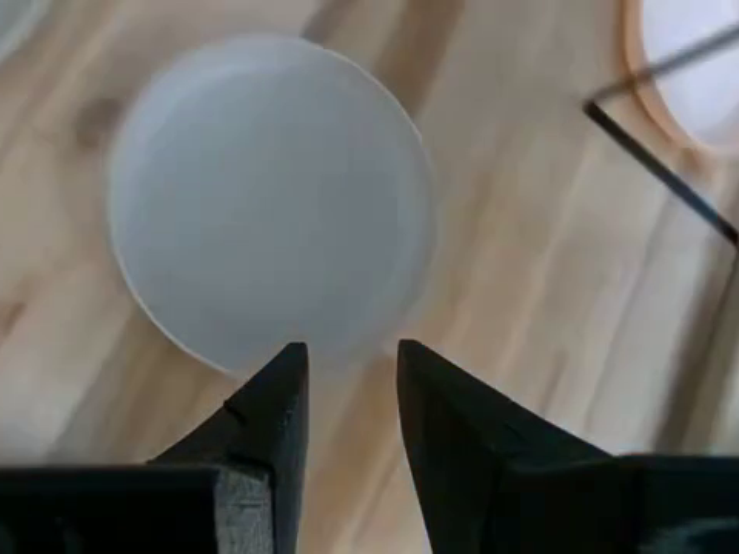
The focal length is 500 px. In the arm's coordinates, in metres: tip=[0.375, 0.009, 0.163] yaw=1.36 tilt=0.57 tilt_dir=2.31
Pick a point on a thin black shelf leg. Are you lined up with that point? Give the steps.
Thin black shelf leg: at (661, 160)
Where the gripper would land: (216, 340)
Offset right in the picture ≈ 0.356 m
Offset up in the picture ≈ 0.142 m
Picture right, in the arm's axes = (cos(yaw), sin(yaw)) = (cos(1.36), sin(1.36)) = (0.209, 0.978)
Picture up, in the arm's axes = (-sin(yaw), cos(yaw)) = (-0.978, 0.209)
Move = offset right × picture right + offset up × picture up = 0.356 × (0.209, 0.978) + 0.142 × (-0.978, 0.209) = (-0.064, 0.378) m
Goal = tip + move = (0.375, 0.009) + (-0.064, 0.378) = (0.311, 0.387) m
Length of the move = √((-0.064)² + 0.378²) = 0.383 m
Lined up (within 0.02 m)? 0.383 ≥ 0.02, so no
